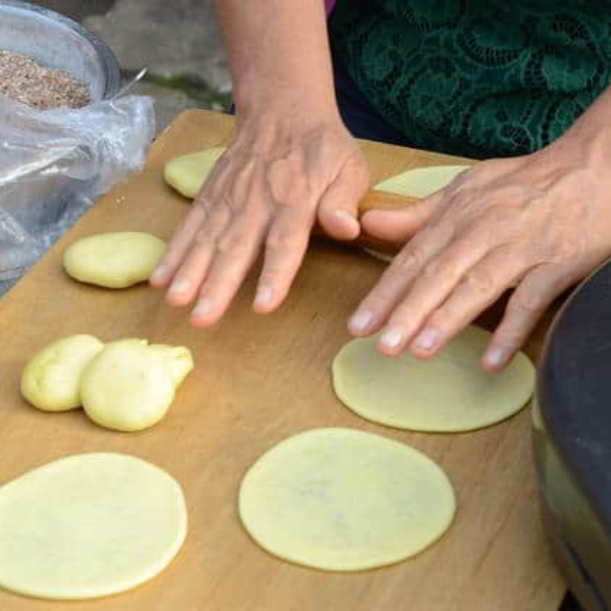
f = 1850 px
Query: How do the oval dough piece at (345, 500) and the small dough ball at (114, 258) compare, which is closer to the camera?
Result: The oval dough piece.
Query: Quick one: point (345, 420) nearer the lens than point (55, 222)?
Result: Yes.
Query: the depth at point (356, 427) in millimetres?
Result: 980 millimeters.
